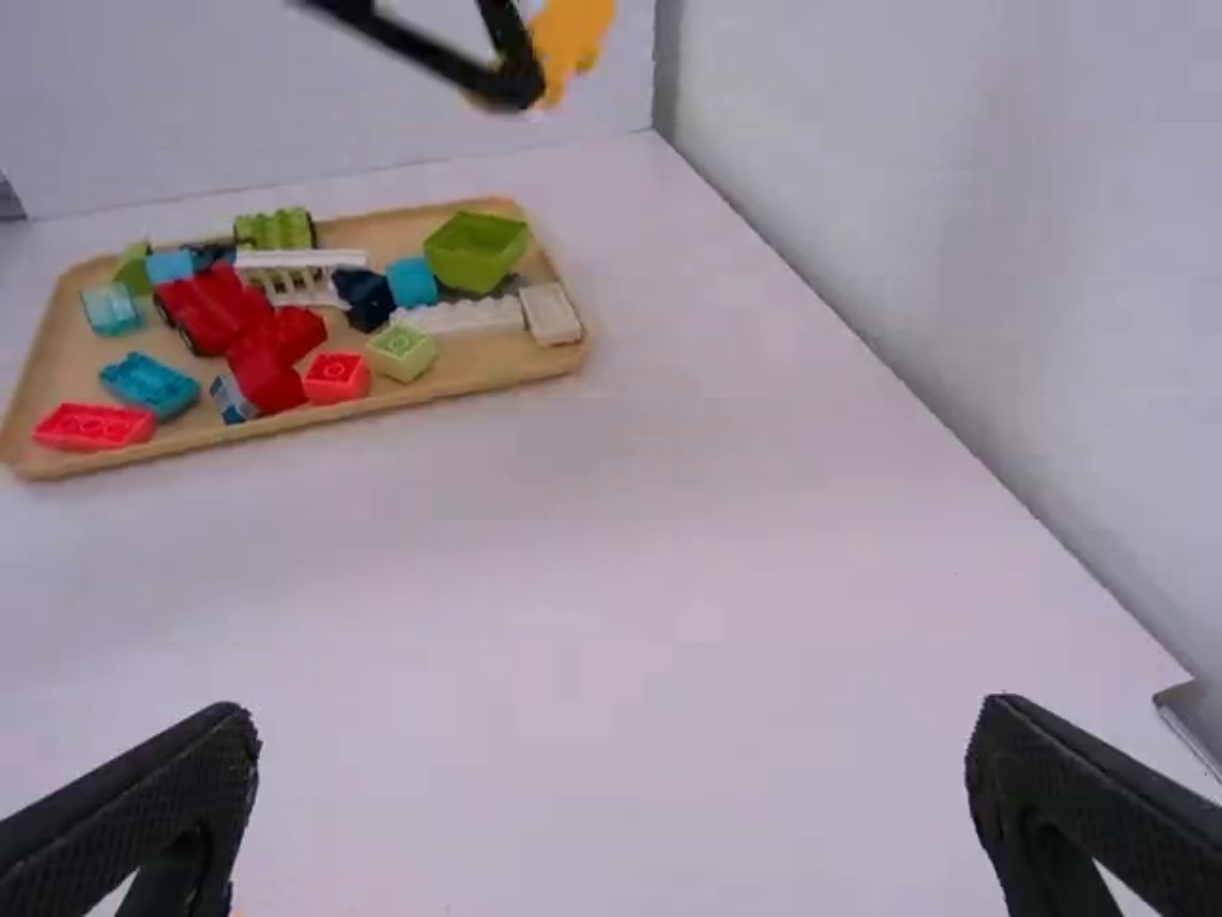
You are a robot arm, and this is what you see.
Q: If the camera turned toward the light green block at x=401, y=352 and badly overshot, from which edge of the view would the light green block at x=401, y=352 leave, left or right?
Options: left | right
A: right
Q: Which edge of the photo, left or right, is the light green block at x=401, y=352 farther from?
Options: right | left
A: right
